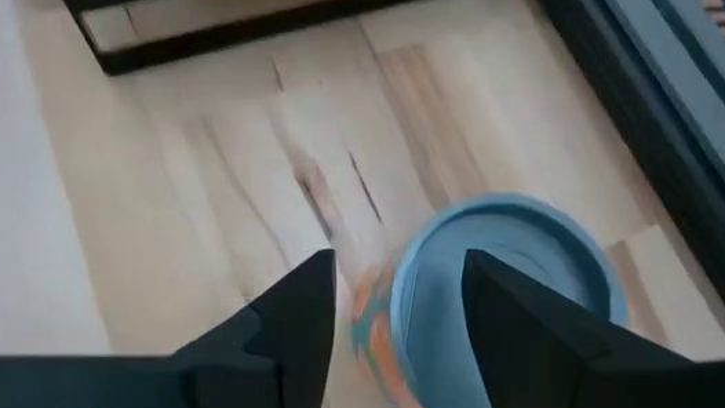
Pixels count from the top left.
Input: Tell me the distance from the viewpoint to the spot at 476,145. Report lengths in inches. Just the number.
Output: 7.9
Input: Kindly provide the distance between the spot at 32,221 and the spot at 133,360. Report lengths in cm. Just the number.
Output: 15.5
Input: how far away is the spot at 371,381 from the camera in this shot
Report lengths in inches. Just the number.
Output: 6.3
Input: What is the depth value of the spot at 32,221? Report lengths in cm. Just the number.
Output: 15.6
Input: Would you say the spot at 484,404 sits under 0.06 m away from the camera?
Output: no
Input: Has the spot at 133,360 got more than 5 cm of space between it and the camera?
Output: no
